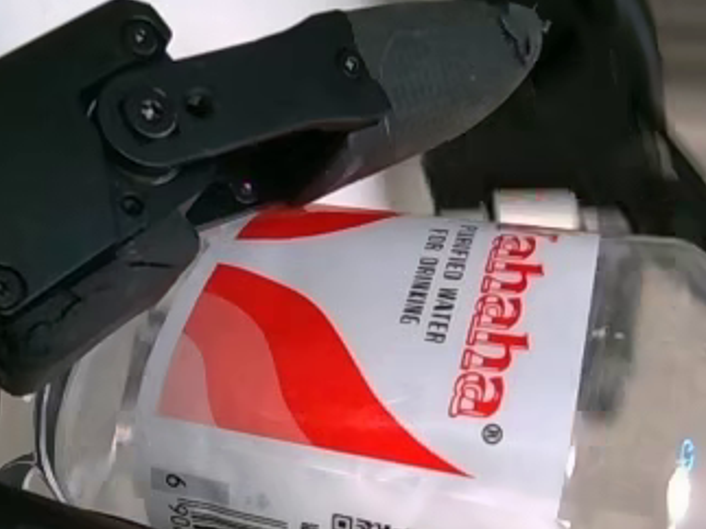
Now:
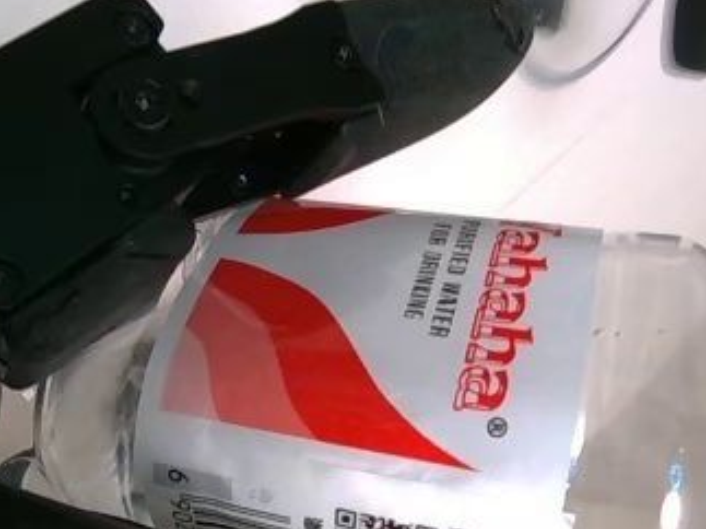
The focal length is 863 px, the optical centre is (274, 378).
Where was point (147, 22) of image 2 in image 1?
on the gripper
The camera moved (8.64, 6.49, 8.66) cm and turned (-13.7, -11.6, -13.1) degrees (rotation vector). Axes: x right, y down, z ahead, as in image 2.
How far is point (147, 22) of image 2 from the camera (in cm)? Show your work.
Match in image 1: it moves with the camera, so can't triangulate
Depth by eye ~ 8.5 cm
